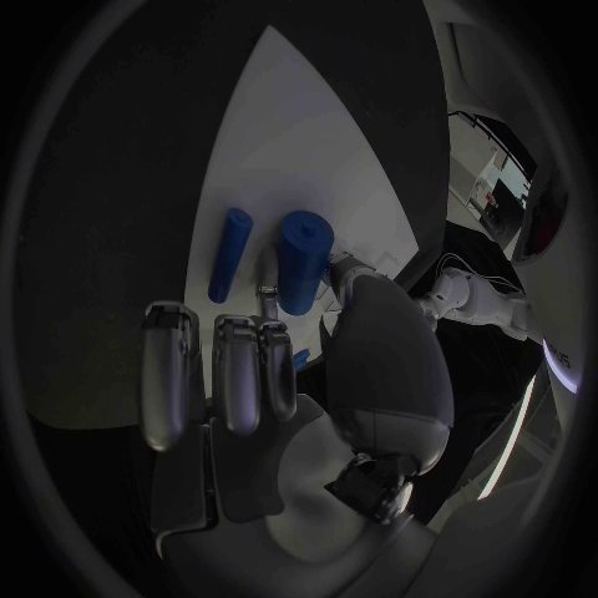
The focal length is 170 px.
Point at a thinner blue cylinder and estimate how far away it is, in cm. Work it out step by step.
Location: (229, 256)
Edges: (218, 303), (242, 209)
Span in the image = sqrt((242 - 218)**2 + (303 - 209)**2) = 97 px
Actual span ~ 4.8 cm
Depth = focal length * actual span / span in the image = 170 * 4.8 / 97 = 8.4 cm
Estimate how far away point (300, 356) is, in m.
0.333
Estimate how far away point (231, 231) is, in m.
0.076
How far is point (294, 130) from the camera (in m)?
0.066
